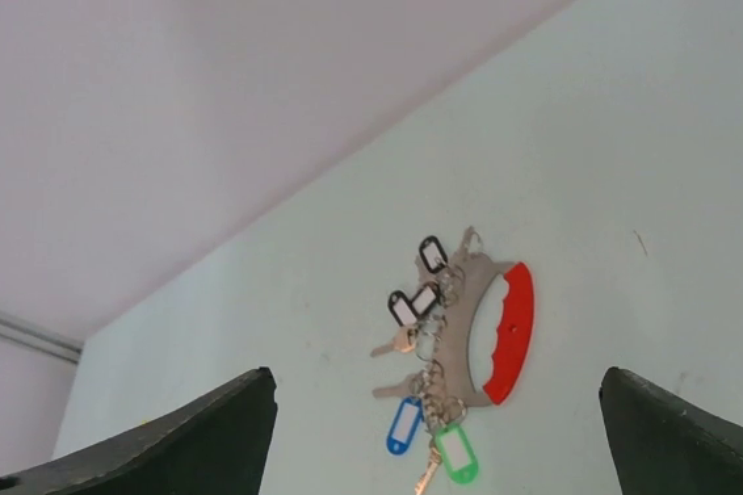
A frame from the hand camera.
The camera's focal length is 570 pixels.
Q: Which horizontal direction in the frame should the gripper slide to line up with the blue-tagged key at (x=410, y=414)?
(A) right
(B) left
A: B
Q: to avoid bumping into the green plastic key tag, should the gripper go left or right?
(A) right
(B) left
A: B
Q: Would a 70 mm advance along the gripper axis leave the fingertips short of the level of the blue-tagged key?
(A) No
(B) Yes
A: B
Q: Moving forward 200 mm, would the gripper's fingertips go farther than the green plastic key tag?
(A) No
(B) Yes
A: B
